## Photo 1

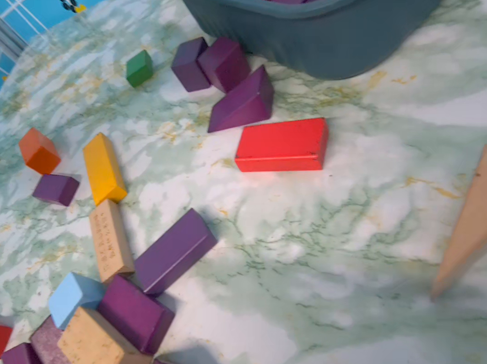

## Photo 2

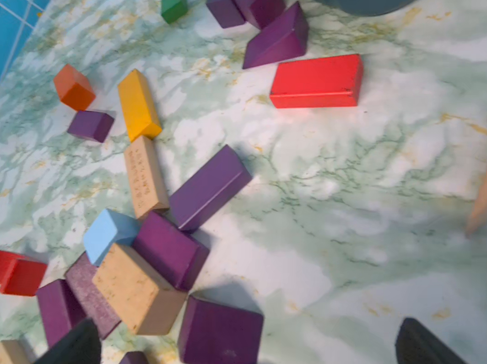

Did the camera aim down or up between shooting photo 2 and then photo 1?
up
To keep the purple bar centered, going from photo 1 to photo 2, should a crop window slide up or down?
up
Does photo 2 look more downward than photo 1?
yes
